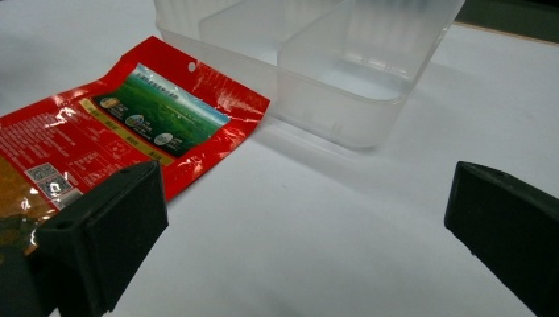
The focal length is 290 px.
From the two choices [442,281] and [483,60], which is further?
[483,60]

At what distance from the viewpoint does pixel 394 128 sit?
0.24m

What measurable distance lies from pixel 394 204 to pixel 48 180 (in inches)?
8.97

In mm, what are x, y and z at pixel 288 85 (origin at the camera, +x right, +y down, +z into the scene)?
(7, -52, 202)

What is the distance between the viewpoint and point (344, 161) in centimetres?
21.1

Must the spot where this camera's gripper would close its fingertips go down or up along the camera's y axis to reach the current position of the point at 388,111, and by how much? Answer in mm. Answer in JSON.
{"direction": "up", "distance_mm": 38}

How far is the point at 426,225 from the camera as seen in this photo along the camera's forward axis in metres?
0.18

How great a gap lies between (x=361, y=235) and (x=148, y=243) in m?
0.13

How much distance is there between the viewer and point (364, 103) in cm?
17.6

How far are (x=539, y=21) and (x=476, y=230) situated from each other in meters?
1.78

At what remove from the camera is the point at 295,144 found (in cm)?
22.2

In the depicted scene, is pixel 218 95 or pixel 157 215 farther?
pixel 218 95

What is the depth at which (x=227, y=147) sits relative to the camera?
216 mm

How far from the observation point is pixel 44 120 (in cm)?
22.0

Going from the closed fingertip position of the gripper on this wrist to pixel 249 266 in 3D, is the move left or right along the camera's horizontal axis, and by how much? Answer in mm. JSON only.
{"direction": "left", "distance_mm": 25}

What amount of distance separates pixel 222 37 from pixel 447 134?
0.21m

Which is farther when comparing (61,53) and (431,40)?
(61,53)

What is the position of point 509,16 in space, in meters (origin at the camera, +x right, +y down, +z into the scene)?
(1.085, -0.670, 1.334)

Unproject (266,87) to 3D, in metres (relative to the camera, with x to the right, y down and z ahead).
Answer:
(-0.009, -0.054, 0.218)

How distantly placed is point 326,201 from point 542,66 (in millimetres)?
309

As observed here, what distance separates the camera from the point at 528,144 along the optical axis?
22.5 cm

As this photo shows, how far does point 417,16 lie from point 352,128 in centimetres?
14.0

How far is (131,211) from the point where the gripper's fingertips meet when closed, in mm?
62

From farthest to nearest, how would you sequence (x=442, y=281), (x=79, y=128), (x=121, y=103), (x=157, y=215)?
(x=121, y=103) → (x=79, y=128) → (x=442, y=281) → (x=157, y=215)

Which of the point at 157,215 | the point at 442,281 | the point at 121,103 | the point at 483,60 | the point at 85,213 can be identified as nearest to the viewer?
the point at 85,213

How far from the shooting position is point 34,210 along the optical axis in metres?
0.17

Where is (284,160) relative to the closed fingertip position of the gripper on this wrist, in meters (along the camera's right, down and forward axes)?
(-0.005, -0.007, 0.098)
